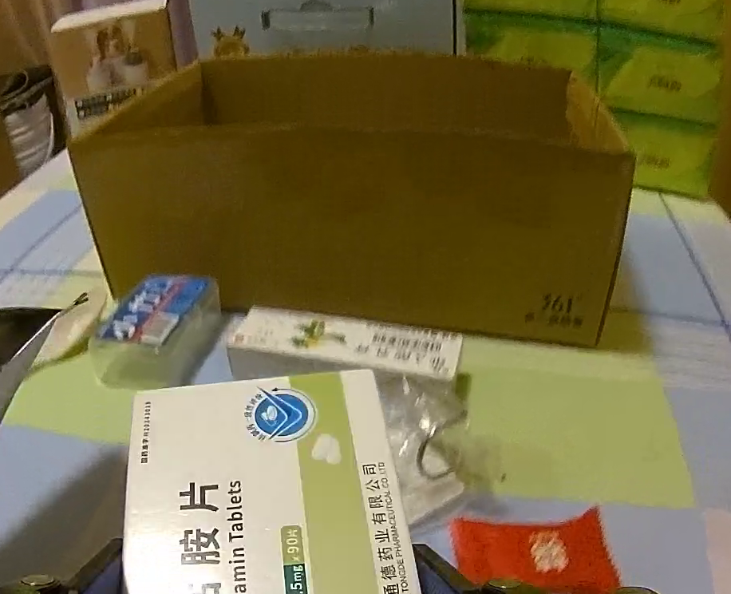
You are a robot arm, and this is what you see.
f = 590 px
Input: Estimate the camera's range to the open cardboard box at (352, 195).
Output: ~33.1 centimetres
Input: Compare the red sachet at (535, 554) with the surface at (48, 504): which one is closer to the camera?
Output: The red sachet at (535, 554)
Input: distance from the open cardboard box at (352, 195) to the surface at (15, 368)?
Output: ~20.8 centimetres
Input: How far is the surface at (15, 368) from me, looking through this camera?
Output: ~17.2 centimetres
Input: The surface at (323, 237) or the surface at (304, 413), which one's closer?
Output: The surface at (304, 413)
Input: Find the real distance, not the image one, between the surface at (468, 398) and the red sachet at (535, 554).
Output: ~11.8 centimetres
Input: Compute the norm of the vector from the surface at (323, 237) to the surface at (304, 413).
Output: ~21.6 centimetres
